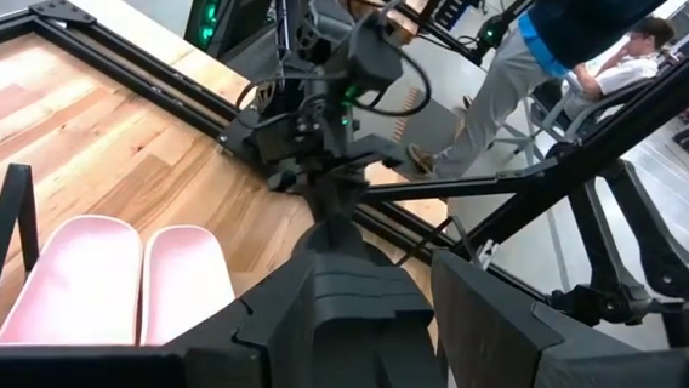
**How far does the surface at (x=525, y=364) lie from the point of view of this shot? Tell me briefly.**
Somewhere near 6.2 cm.

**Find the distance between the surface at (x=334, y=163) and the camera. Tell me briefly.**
Approximately 40.2 cm.

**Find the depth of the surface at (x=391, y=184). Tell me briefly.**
Around 60.6 cm.

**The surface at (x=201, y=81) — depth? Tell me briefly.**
68.9 cm.

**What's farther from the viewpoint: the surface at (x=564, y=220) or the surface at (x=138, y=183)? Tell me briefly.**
The surface at (x=564, y=220), I'd say.

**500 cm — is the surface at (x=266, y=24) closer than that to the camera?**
Yes.

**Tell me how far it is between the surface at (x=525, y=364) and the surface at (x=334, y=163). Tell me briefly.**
They're about 34.7 cm apart.

